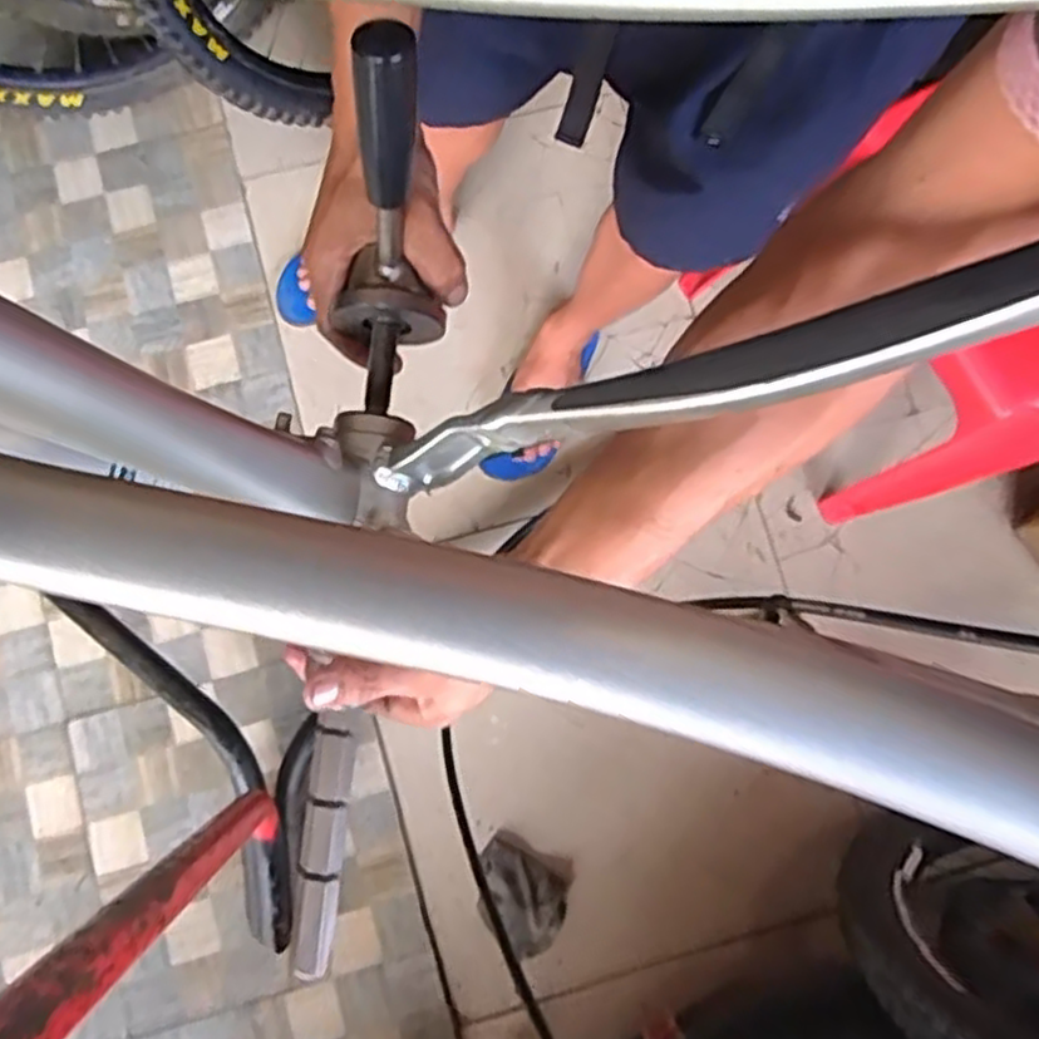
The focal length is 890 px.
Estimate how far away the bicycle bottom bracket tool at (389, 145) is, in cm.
43.3
